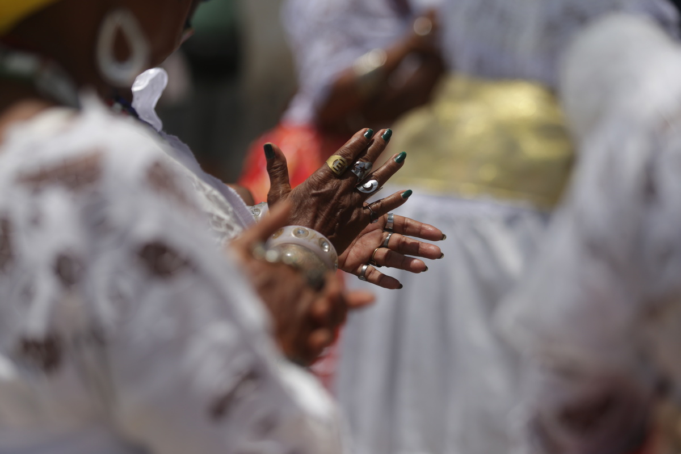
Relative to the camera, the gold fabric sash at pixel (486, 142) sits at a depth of 7 feet.
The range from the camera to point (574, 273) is 6 feet.
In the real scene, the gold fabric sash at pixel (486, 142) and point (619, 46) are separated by 1 foot, point to point.
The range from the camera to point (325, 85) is 8 feet.
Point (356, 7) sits 8 feet from the camera.
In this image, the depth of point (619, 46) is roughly 6 feet.
